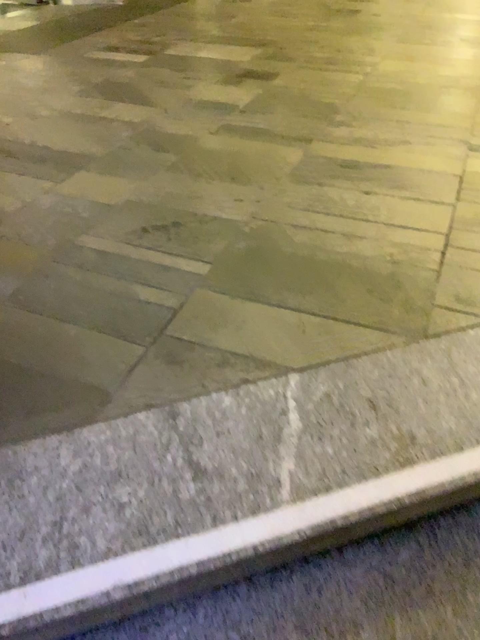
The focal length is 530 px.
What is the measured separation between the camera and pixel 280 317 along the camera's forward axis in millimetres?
1351

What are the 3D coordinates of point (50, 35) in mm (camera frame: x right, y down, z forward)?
(-1445, -2127, 4090)

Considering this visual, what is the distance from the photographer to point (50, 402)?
3.76 ft

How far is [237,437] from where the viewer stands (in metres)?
1.07

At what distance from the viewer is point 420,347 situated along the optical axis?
4.13 ft

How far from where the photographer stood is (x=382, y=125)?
2.44 meters

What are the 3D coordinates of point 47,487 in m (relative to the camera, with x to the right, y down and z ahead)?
(-0.35, 0.32, 0.99)

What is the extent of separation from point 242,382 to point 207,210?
0.81 metres

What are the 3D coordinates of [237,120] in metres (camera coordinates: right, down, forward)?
(-0.01, -0.91, 2.52)

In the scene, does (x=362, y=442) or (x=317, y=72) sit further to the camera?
(x=317, y=72)

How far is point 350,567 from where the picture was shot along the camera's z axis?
1.01 meters

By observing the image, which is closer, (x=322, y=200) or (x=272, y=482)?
(x=272, y=482)

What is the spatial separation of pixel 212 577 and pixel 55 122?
226 centimetres

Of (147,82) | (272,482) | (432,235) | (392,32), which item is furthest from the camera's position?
(392,32)

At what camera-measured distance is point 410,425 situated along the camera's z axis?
108 cm

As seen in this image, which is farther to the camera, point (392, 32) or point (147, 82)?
point (392, 32)

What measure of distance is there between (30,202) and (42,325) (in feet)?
2.38

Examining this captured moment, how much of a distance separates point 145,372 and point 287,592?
537mm

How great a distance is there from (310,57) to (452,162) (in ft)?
5.63

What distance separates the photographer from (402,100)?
2736mm

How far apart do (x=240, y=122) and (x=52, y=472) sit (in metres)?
1.93

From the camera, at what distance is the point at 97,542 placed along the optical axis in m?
0.90

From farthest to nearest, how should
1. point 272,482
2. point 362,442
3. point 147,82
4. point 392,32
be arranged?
1. point 392,32
2. point 147,82
3. point 362,442
4. point 272,482
